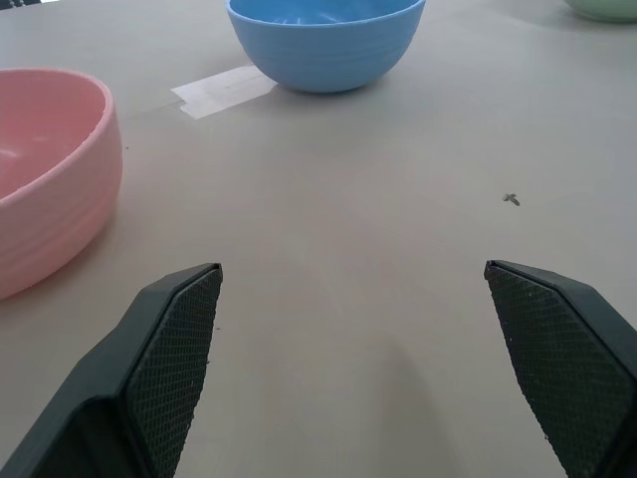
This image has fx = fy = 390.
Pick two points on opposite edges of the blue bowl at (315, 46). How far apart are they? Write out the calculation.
True size ~ 11.0 cm
Opposite edges: (242, 46), (407, 46)
Size in pixels = 407 - 242 = 165 px
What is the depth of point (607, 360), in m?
0.060
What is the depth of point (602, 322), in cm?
6.6
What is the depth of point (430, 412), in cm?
12.3
